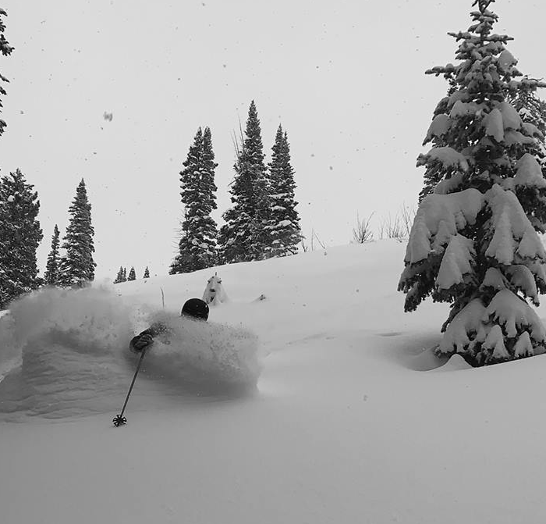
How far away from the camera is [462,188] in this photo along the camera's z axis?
8.48 metres

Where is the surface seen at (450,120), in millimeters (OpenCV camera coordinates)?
(3031, -2442, 8213)

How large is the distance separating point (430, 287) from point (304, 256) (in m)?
13.6

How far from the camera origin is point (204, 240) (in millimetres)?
35769

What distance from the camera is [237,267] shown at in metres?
22.3

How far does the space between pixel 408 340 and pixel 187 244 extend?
1100 inches

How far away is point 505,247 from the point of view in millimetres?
7247

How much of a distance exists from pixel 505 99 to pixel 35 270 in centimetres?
2985

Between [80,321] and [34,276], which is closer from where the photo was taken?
[80,321]

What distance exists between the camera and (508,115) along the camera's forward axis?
783cm

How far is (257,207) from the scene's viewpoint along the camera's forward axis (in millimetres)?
36285

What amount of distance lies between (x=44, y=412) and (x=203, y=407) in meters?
1.64

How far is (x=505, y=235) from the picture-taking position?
7323 millimetres

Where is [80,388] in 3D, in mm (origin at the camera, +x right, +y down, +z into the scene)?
(-2104, 1374, 5056)

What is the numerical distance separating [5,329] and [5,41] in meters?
5.01

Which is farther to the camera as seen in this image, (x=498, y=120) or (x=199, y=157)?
(x=199, y=157)

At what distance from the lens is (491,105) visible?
8.07 meters

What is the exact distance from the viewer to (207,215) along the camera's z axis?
119ft

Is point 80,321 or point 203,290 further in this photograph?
point 203,290

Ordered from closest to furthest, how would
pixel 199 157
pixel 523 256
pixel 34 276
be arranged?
pixel 523 256
pixel 34 276
pixel 199 157

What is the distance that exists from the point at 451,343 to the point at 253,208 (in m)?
29.5

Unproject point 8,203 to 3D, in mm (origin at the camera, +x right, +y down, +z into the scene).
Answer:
(-17948, -3957, 30280)

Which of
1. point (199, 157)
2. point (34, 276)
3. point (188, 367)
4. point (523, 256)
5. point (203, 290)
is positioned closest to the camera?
point (188, 367)
